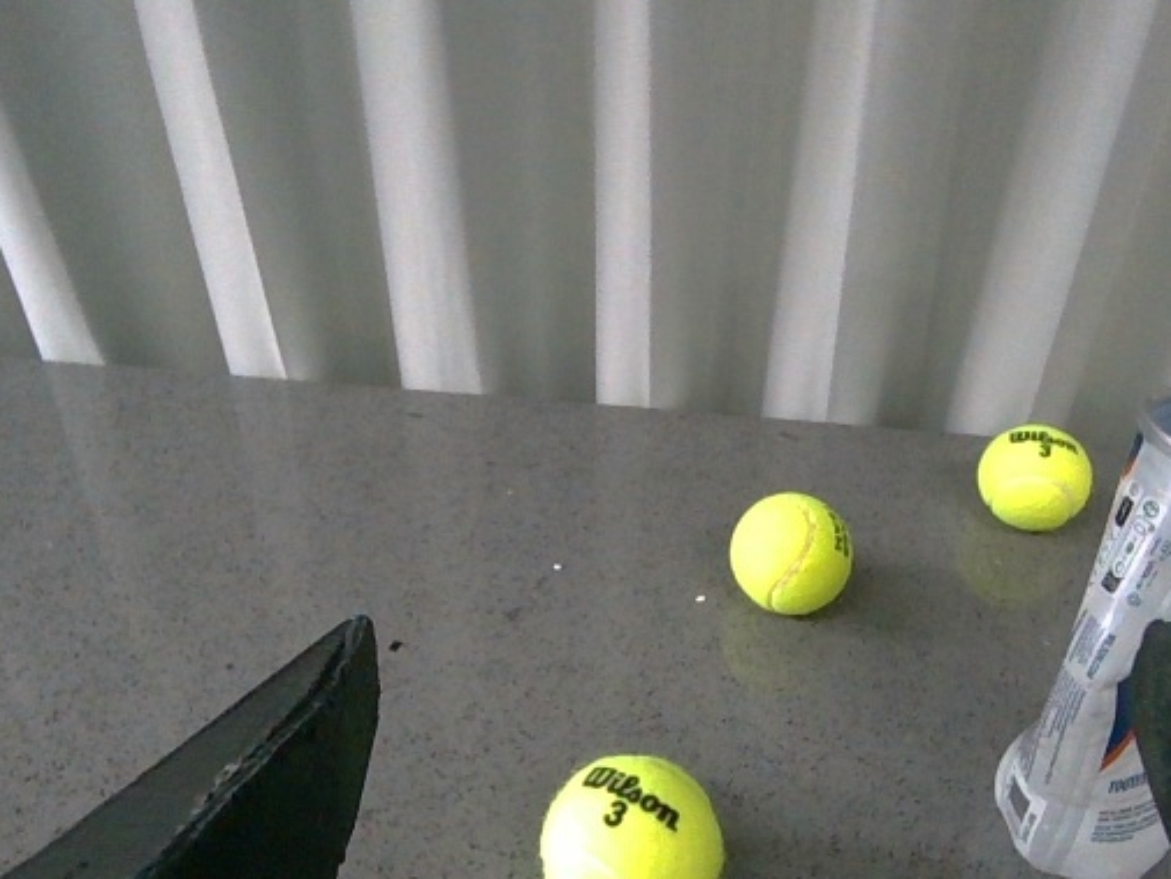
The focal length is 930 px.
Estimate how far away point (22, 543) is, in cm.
54.2
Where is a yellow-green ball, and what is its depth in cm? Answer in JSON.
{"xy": [1035, 474], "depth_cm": 57.9}
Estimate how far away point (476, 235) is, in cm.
66.4
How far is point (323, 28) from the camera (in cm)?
61.1
